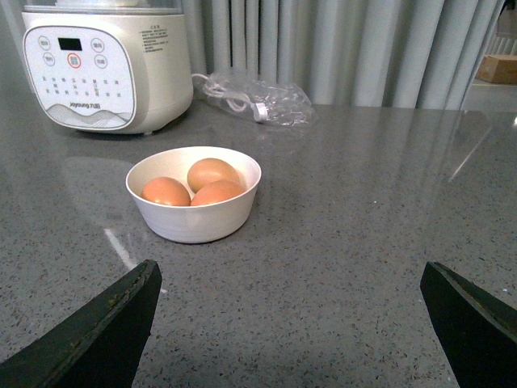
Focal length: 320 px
axial distance tip to the bowl at x=195, y=222: 13.1 cm.
the bowl at x=195, y=222 horizontal side vs hand: Left.
